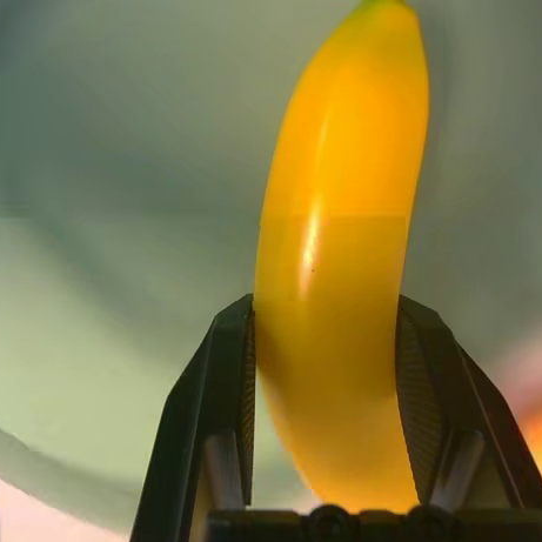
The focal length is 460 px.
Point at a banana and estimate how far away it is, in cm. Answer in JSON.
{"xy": [348, 153], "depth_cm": 10.0}
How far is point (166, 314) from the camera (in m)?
0.150
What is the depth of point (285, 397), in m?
0.118
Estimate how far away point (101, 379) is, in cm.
15.5
